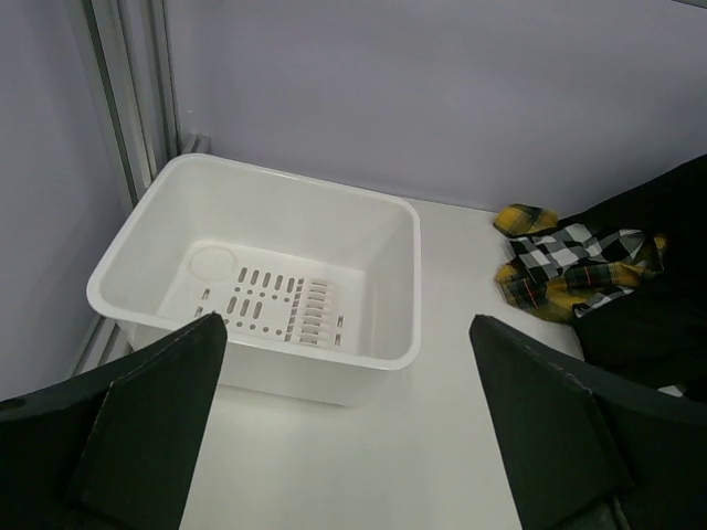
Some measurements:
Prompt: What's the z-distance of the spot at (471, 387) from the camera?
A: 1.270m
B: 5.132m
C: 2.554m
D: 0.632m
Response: D

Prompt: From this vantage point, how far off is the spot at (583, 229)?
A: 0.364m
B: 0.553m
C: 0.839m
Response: C

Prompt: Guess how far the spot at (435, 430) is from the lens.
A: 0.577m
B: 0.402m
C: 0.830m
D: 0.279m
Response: A

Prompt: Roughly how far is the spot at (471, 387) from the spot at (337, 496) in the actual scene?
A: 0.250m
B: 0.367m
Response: A

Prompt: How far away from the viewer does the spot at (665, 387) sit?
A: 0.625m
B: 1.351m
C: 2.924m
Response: A

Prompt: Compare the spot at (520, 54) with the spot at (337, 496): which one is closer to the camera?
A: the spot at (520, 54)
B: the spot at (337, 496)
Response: B

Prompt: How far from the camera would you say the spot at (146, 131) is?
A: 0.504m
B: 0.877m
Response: A

